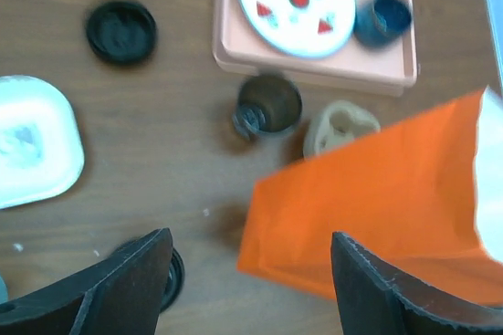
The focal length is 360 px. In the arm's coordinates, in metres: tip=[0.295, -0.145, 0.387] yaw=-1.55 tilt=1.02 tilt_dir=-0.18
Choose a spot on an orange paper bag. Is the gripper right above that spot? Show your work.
Orange paper bag: at (396, 188)
Going straight down, the gripper lands at: (177, 232)
Offset right in the picture ≈ 0.121 m
Offset up in the picture ≈ 0.031 m
Picture right, in the arm's axes = (cos(yaw), sin(yaw)) = (cos(-1.55), sin(-1.55)) = (0.021, -1.000)
Picture up, in the arm's axes = (-sin(yaw), cos(yaw)) = (1.000, 0.021)
Move = offset right * picture right + offset up * picture up = 0.121 * (0.021, -1.000) + 0.031 * (1.000, 0.021) = (0.034, -0.120) m
Goal = tip + move = (0.295, -0.145) + (0.034, -0.120) = (0.329, -0.265) m
Length of the move = sqrt(0.034^2 + (-0.120)^2) = 0.125 m
Lined up (within 0.02 m)? 0.125 >= 0.02, so no
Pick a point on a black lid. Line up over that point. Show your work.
Black lid: at (120, 27)
Going straight down, the gripper lands at: (177, 232)
Offset right in the picture ≈ -0.089 m
Offset up in the picture ≈ 0.274 m
Picture right, in the arm's axes = (cos(yaw), sin(yaw)) = (cos(-1.55), sin(-1.55)) = (0.021, -1.000)
Picture up, in the arm's axes = (-sin(yaw), cos(yaw)) = (1.000, 0.021)
Move = offset right * picture right + offset up * picture up = -0.089 * (0.021, -1.000) + 0.274 * (1.000, 0.021) = (0.272, 0.095) m
Goal = tip + move = (0.295, -0.145) + (0.272, 0.095) = (0.567, -0.050) m
Length of the move = sqrt(0.272^2 + 0.095^2) = 0.288 m
Lined up to begin with (within 0.02 m)? 0.288 >= 0.02, so no
